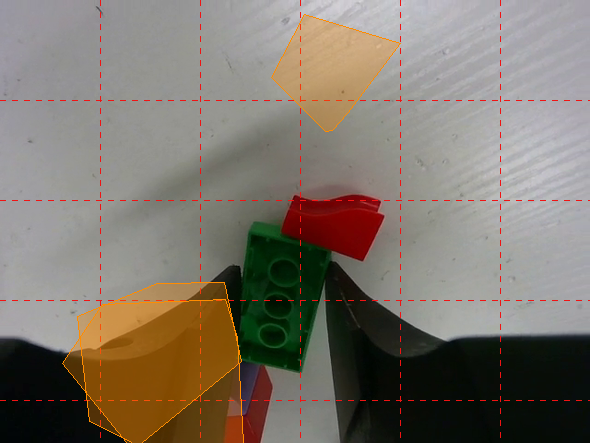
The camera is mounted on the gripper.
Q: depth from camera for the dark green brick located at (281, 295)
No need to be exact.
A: around 6 inches
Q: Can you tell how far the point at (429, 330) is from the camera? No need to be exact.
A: around 6 inches
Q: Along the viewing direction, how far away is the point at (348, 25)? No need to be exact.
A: around 5 inches
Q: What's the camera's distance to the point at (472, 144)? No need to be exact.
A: around 5 inches
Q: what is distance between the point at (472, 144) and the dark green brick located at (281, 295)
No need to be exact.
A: around 4 inches
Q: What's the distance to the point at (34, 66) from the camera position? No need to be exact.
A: around 5 inches
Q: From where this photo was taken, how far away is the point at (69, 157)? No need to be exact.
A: around 6 inches
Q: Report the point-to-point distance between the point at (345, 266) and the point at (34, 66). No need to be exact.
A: around 5 inches
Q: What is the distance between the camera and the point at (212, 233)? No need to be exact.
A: around 6 inches
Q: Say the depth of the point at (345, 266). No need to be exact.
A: around 6 inches
